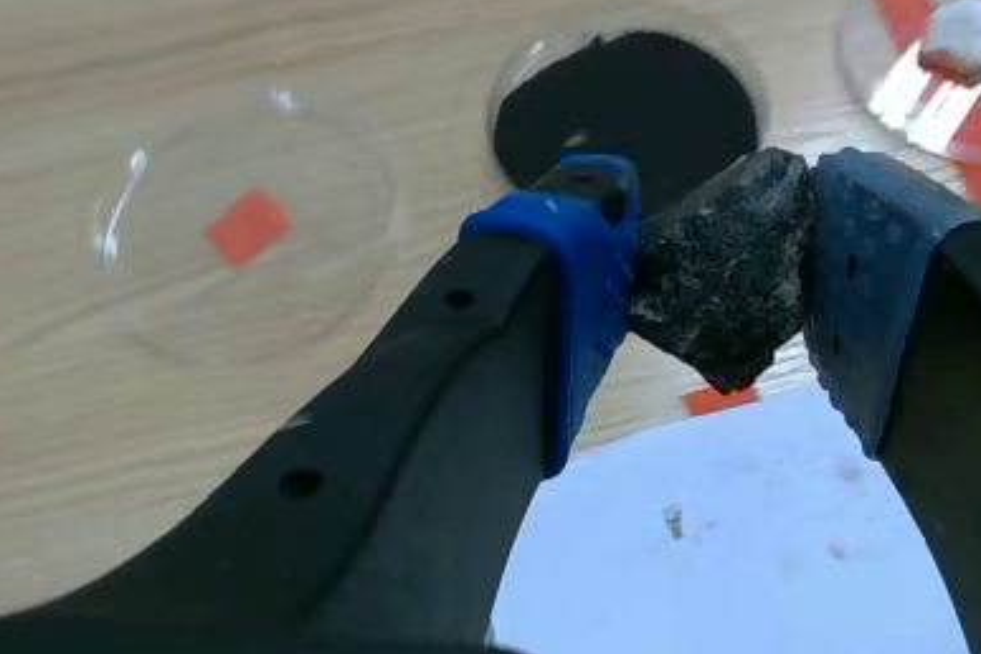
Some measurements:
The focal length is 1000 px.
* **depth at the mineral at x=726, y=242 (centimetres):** 14.0
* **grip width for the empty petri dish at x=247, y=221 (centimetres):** 8.8
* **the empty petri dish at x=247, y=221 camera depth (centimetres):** 30.6
